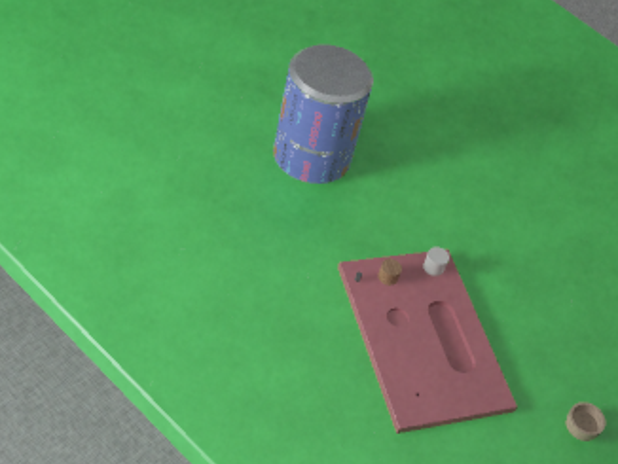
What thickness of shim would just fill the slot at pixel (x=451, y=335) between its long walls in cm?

2.4 centimetres.

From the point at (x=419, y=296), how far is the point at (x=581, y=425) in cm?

17.2 centimetres.

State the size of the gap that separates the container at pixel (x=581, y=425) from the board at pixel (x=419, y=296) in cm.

4.3 centimetres.

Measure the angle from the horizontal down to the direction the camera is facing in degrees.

49°.

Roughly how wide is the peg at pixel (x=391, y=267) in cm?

1.8 centimetres.

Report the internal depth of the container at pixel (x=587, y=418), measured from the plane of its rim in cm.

1.0 centimetres.

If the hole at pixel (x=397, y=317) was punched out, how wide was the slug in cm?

1.9 centimetres.

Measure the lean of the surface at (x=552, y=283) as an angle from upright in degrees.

90°.

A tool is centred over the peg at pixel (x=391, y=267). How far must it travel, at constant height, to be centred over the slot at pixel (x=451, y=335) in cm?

7.6 centimetres.

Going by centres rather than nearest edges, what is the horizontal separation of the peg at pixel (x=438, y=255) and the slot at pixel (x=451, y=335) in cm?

7.3 centimetres.

